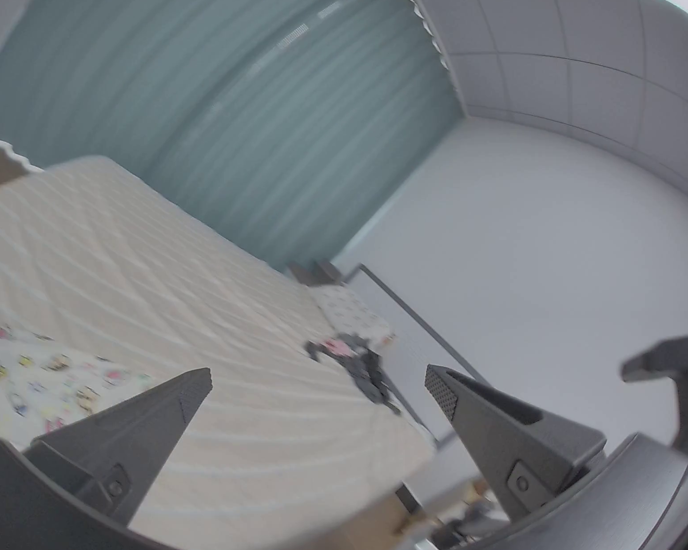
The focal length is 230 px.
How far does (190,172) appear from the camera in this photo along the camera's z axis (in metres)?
1.198

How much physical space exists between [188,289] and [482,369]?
149.0cm

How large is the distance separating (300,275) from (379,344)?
37.27 inches

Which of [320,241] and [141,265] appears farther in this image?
[320,241]

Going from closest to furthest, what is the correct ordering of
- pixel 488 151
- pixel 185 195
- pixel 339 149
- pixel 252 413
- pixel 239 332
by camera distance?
pixel 252 413, pixel 239 332, pixel 185 195, pixel 339 149, pixel 488 151

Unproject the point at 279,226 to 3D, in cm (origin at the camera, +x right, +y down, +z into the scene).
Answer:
(-52.1, -39.3, 178.2)

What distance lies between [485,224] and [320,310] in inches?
54.54

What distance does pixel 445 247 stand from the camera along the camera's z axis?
1.707 m

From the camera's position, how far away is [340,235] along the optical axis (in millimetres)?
2187

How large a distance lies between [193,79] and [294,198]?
1.098 metres

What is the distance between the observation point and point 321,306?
1648 mm

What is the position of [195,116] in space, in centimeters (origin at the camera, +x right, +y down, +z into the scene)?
(-88.0, -95.9, 102.6)

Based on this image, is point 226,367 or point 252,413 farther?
point 226,367

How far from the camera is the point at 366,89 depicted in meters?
1.470

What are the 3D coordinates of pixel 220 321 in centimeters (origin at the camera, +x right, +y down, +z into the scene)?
(-40.2, 15.9, 69.1)

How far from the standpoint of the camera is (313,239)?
2.045m

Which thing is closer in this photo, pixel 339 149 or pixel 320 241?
pixel 339 149

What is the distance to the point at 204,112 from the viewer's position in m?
1.042

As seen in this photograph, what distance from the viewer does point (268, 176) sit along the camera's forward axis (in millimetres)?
1510

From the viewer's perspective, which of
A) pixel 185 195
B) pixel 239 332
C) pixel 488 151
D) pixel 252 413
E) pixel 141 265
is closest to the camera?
pixel 252 413

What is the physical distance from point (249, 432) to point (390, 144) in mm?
2180

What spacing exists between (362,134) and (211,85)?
1.188m

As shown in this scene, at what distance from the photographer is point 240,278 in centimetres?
106.1
